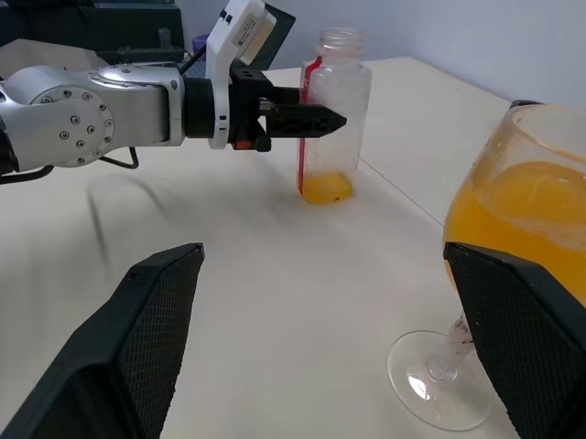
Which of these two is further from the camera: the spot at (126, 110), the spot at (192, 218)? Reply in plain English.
Between the spot at (126, 110) and the spot at (192, 218), the more distant from the lens is the spot at (192, 218).

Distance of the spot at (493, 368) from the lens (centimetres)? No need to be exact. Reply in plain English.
In camera coordinates, the spot at (493, 368) has a depth of 8 cm.

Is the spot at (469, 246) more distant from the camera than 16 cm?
No.

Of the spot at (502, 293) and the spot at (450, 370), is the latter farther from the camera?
Yes.

